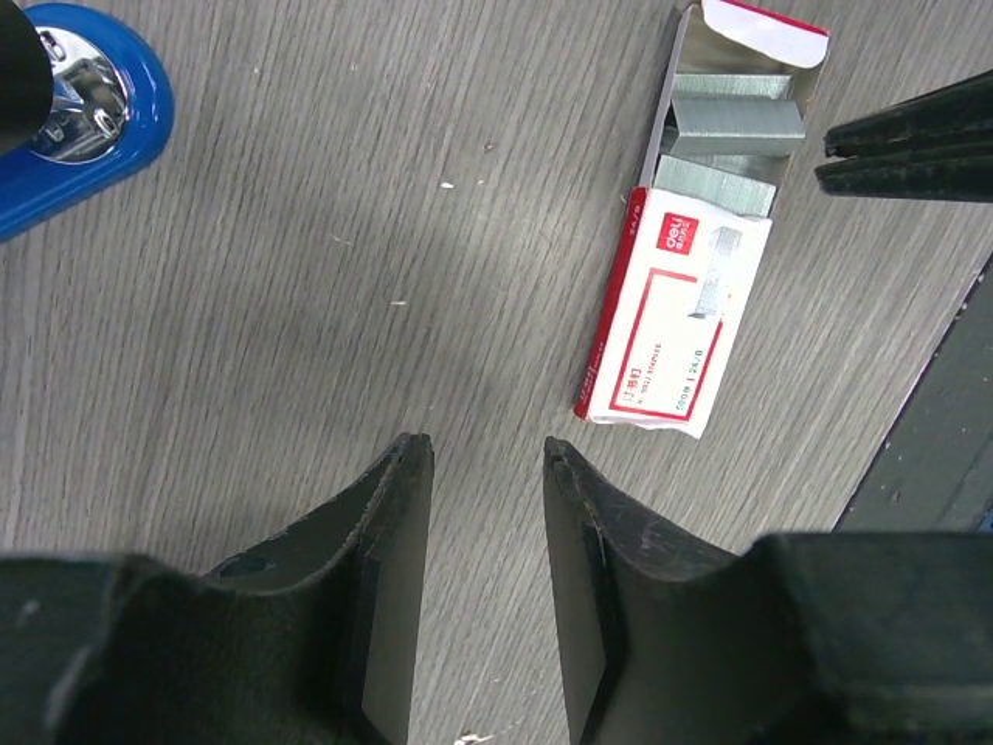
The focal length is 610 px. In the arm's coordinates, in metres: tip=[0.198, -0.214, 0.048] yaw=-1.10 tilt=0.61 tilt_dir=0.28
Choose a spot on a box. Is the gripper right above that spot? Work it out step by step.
Box: pixel (698, 224)
Going straight down, the gripper lands at: (470, 403)
Offset right in the image ~ 0.063 m
Offset up in the image ~ 0.052 m
Image right, in the arm's axes = (cos(yaw), sin(yaw)) = (cos(-1.10), sin(-1.10)) = (0.454, -0.891)
Image up, in the arm's axes = (-sin(yaw), cos(yaw)) = (0.891, 0.454)
Move = offset right * image right + offset up * image up = 0.063 * (0.454, -0.891) + 0.052 * (0.891, 0.454) = (0.075, -0.033) m
Goal = tip + move = (0.198, -0.214) + (0.075, -0.033) = (0.273, -0.247) m
Length of the move = sqrt(0.075**2 + (-0.033)**2) = 0.082 m
Lined up (within 0.02 m)? 0.082 >= 0.02, so no
